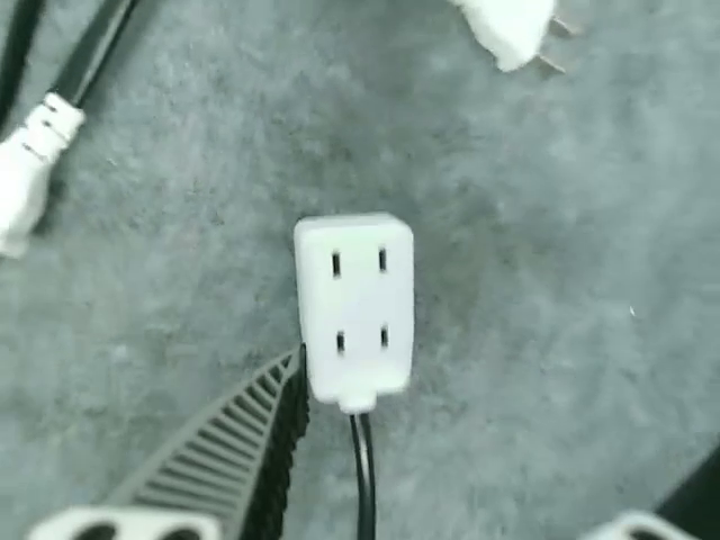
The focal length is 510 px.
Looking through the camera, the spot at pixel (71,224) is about 12.2 cm away.
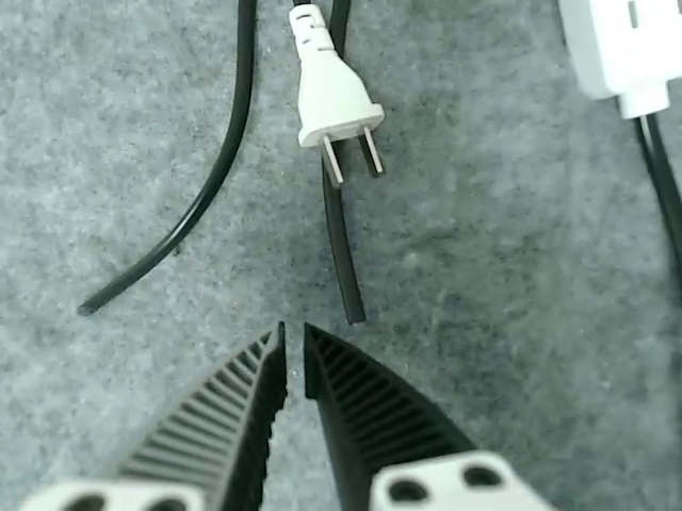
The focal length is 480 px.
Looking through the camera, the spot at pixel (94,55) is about 12.9 cm away.
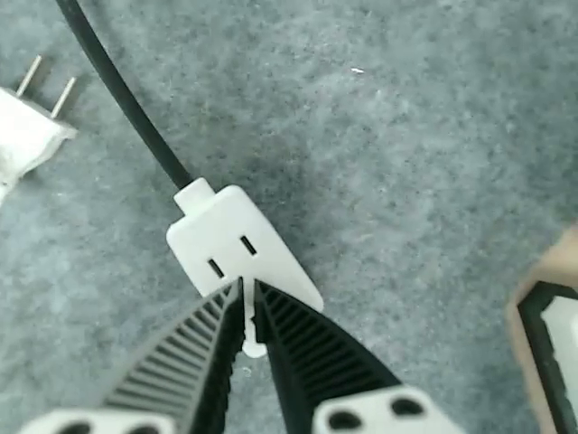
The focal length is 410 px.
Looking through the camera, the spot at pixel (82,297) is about 12.1 cm away.
